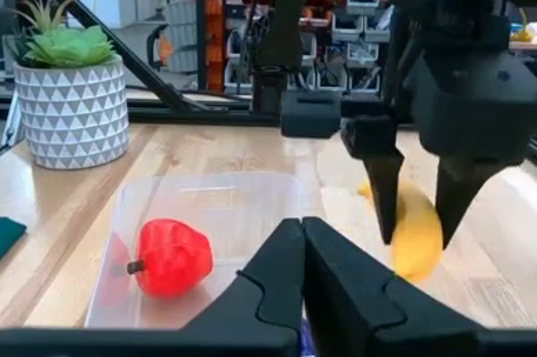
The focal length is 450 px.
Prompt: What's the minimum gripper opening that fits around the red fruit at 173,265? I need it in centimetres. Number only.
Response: 6

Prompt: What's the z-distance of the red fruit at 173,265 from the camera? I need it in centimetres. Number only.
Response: 33

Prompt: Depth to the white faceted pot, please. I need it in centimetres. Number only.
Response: 53

